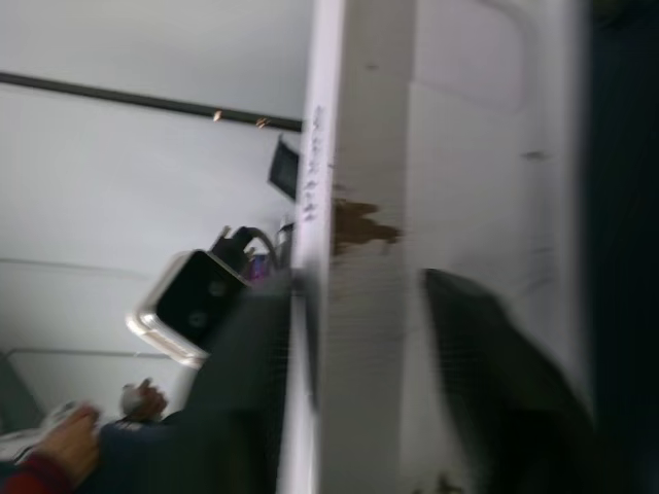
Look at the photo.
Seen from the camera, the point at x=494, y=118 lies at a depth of 119 millimeters.
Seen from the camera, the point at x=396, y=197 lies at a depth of 103 millimeters.
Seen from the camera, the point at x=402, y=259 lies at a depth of 102 millimeters.
